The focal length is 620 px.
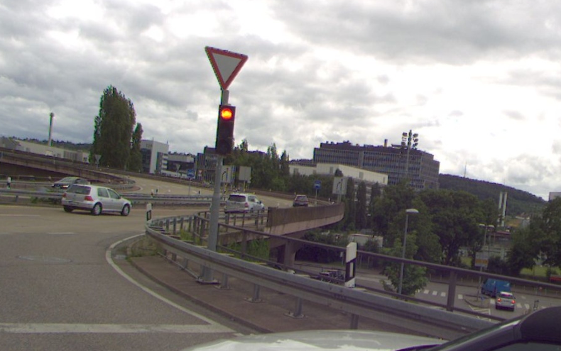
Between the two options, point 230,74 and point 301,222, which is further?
point 301,222

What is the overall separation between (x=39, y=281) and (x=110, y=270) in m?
2.59

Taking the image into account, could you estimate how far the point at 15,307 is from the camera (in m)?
8.33

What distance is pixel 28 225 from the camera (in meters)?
24.0

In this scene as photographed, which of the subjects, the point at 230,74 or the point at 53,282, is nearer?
the point at 53,282

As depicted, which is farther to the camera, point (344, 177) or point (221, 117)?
point (344, 177)

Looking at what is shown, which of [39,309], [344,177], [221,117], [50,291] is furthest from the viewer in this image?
[344,177]

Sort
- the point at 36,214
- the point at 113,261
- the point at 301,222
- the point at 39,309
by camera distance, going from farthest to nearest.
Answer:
1. the point at 301,222
2. the point at 36,214
3. the point at 113,261
4. the point at 39,309

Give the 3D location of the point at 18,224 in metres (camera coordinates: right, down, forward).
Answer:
(-9.07, 1.75, 23.86)

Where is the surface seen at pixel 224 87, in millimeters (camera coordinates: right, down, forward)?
(-991, -1592, 12432)

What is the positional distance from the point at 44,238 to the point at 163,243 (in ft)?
20.3

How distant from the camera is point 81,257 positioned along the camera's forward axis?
15458 mm

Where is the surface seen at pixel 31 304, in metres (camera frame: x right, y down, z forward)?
(-3.16, 1.64, 8.59)

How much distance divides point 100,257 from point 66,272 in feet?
12.6

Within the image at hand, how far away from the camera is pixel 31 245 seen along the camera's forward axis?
17.0 m

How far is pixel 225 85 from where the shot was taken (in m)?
12.4

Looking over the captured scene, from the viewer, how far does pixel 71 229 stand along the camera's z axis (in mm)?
23913

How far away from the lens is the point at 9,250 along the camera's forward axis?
1511cm

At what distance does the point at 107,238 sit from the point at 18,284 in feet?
40.1

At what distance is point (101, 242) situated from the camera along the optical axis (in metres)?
20.4

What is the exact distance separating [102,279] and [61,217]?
1918 centimetres

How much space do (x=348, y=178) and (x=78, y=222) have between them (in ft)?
158

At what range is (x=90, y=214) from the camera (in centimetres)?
3238
